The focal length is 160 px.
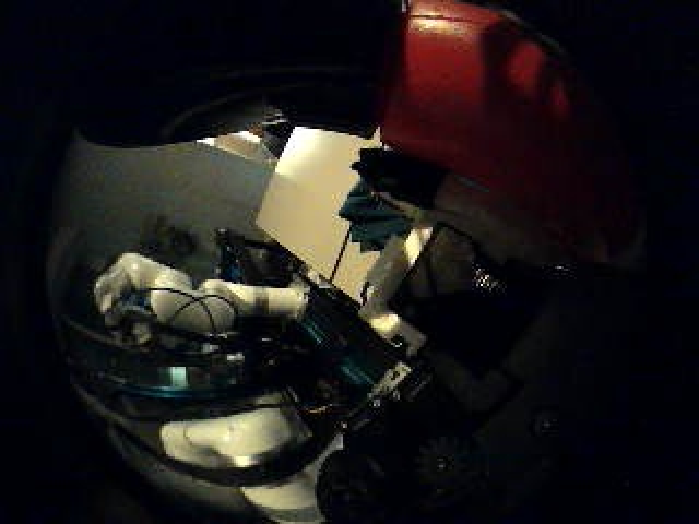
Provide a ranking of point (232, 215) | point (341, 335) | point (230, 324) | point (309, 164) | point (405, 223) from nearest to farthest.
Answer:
1. point (405, 223)
2. point (230, 324)
3. point (341, 335)
4. point (309, 164)
5. point (232, 215)

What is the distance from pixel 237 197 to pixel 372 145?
1.940 meters

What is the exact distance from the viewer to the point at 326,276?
42.3 cm

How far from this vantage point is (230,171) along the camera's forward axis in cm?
146.8

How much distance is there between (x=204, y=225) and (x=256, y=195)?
2.499 ft

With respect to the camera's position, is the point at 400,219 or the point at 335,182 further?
the point at 335,182

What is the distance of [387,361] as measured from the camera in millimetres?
328

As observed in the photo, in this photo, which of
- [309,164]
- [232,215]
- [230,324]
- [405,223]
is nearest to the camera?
[405,223]

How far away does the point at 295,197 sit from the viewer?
0.642 metres

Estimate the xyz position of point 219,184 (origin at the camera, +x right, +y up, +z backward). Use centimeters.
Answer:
(-144.0, 83.6, -146.8)

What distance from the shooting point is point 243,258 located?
2.519 feet

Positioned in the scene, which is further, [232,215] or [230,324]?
[232,215]

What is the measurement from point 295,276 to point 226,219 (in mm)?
1816

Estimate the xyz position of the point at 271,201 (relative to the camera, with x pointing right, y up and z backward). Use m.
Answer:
(-0.419, 0.316, -0.847)

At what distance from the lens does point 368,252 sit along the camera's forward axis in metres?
0.354

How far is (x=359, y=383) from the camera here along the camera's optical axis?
361 mm

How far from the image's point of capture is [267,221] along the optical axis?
2.702ft

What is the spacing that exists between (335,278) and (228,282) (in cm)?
31.8

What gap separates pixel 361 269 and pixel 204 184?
81.30 inches

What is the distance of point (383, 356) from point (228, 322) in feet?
1.231

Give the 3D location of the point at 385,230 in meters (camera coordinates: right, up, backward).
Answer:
(0.070, 0.051, -0.295)

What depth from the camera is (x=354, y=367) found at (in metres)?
0.380
